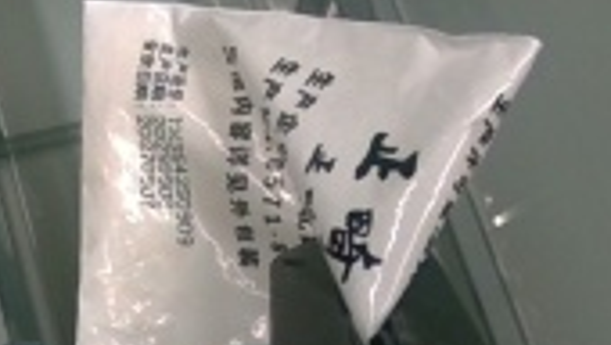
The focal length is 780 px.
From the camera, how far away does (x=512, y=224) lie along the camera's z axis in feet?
0.563

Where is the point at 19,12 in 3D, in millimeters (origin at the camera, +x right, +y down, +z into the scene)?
(-60, -33, 167)

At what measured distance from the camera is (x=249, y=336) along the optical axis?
91 millimetres

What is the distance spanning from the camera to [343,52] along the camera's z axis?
0.288 ft

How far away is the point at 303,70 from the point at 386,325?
0.097 ft

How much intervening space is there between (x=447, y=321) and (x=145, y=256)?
1.41 inches

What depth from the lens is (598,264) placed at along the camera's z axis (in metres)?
0.173

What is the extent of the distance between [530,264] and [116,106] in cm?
10.7

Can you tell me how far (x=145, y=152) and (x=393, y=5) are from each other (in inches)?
4.19

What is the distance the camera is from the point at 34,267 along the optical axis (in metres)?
0.148

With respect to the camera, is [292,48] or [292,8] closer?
[292,48]

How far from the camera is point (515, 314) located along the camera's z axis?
16.4 cm

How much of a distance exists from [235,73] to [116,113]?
15 mm

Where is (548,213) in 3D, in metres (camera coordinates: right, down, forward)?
(0.053, 0.009, 0.174)

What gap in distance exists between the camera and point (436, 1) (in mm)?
188

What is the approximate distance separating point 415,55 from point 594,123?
0.114 m

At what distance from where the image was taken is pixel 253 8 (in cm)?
17.8

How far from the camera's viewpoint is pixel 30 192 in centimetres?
15.3

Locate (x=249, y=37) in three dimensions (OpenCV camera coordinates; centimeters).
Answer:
(-0.6, -1.5, 9.1)
